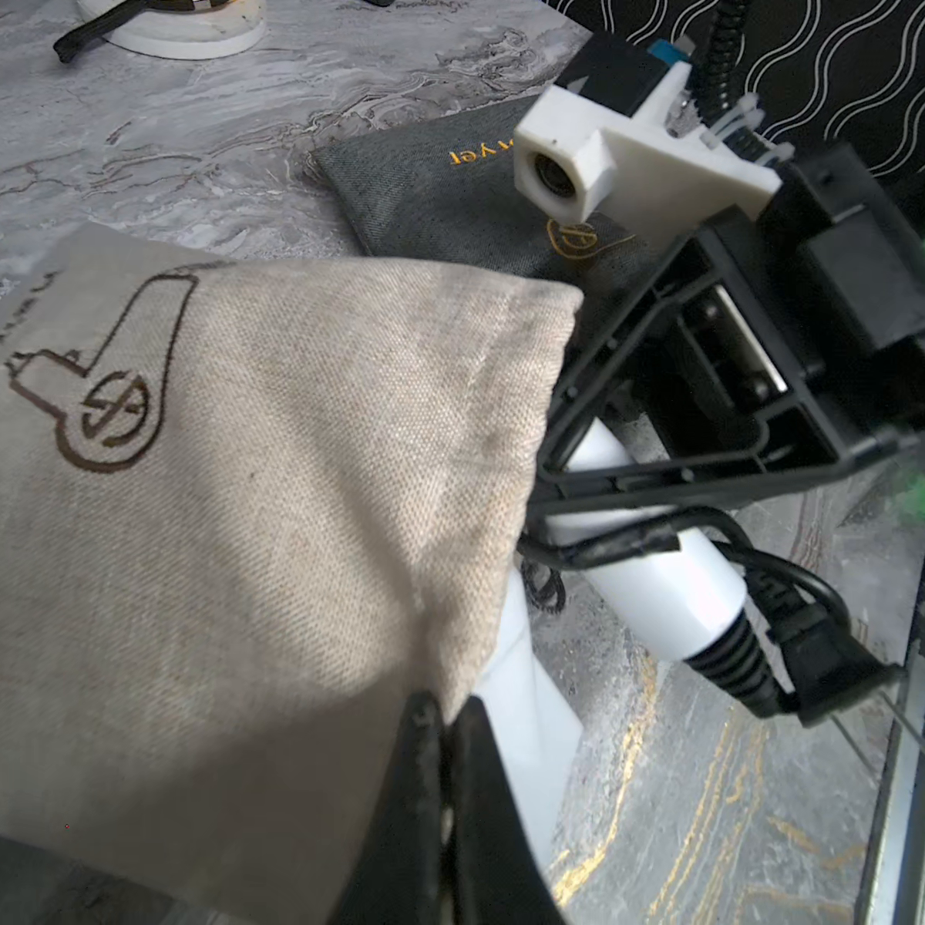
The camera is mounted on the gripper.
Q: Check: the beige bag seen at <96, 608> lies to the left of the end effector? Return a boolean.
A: True
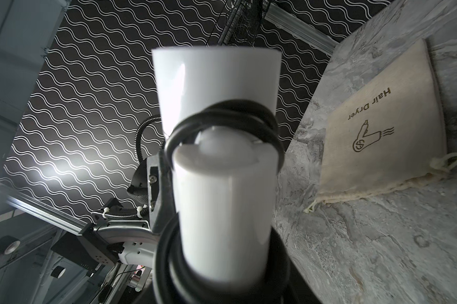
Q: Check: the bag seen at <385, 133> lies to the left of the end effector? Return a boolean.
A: False
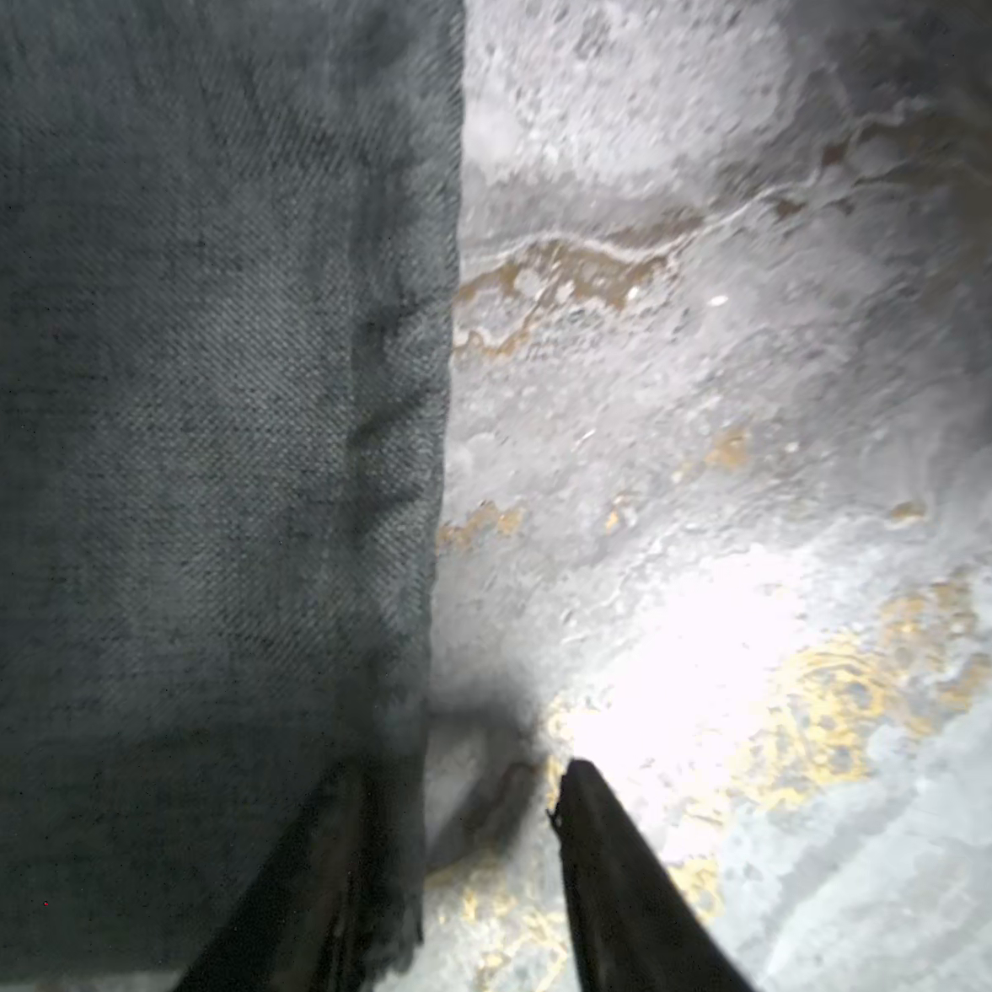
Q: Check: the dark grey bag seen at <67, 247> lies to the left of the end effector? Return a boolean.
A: True
